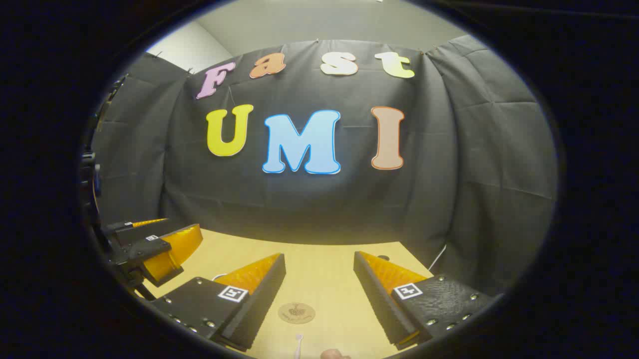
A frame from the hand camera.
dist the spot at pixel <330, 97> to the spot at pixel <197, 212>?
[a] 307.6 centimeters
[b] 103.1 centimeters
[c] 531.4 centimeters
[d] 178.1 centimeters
[b] 103.1 centimeters
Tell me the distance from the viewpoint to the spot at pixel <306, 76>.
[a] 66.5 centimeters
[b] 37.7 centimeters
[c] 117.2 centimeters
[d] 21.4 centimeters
[a] 66.5 centimeters
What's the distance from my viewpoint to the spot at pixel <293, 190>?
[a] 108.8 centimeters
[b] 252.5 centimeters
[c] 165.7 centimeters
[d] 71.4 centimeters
[d] 71.4 centimeters
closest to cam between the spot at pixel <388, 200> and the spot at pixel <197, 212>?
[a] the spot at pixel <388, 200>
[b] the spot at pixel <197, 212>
[a] the spot at pixel <388, 200>
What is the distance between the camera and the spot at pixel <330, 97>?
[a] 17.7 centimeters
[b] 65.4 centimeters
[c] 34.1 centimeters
[b] 65.4 centimeters
